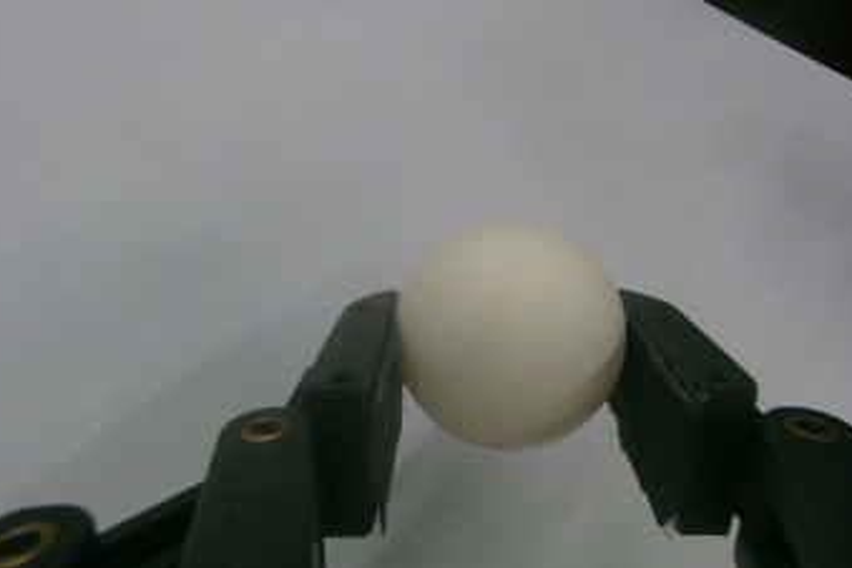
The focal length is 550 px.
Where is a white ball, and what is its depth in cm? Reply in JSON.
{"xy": [508, 307], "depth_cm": 6.9}
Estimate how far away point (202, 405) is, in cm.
13.8
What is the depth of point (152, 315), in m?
0.150
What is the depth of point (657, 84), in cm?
30.5
